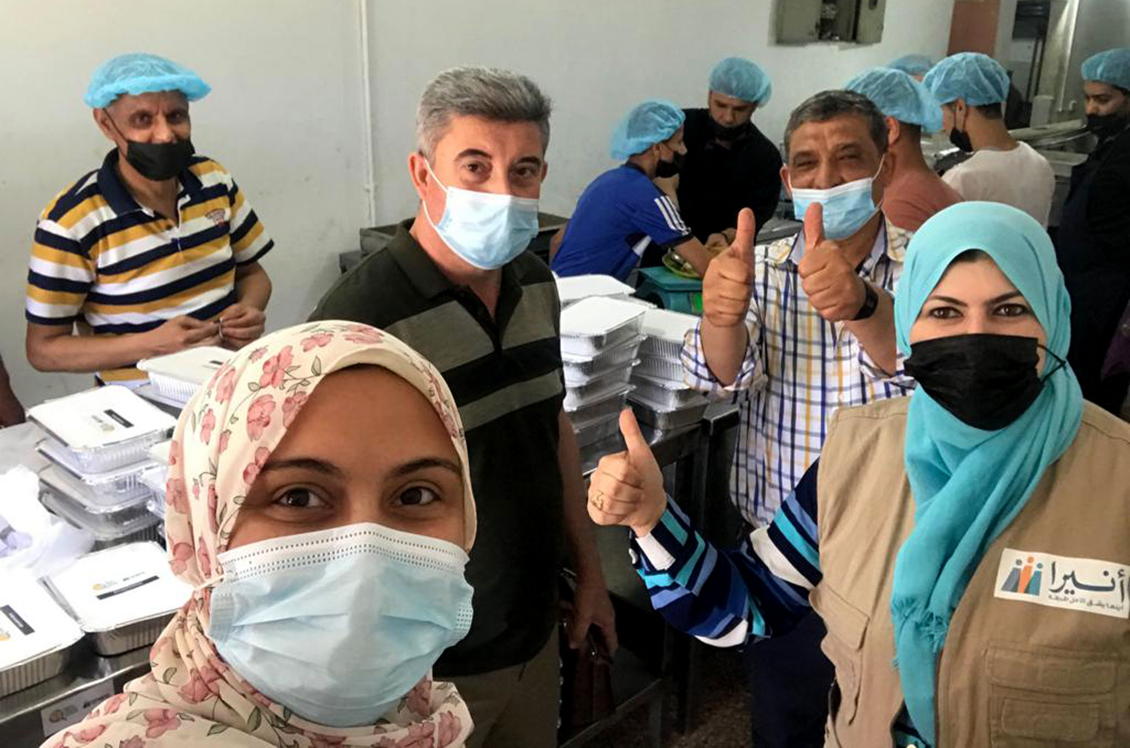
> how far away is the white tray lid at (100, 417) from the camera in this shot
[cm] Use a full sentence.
The camera is separated from the white tray lid at (100, 417) by 204.0 cm.
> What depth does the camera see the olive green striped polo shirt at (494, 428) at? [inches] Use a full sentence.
The camera is separated from the olive green striped polo shirt at (494, 428) by 72.8 in.
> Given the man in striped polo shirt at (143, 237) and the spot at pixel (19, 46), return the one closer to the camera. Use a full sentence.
Measured from the camera, the closer of the man in striped polo shirt at (143, 237) and the spot at pixel (19, 46) is the man in striped polo shirt at (143, 237).
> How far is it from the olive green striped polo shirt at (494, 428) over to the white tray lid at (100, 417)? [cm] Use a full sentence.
The vector from the olive green striped polo shirt at (494, 428) to the white tray lid at (100, 417) has a length of 63.4 cm.
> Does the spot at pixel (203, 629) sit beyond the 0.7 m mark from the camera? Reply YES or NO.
YES
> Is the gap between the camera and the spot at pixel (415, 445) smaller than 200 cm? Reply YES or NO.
YES
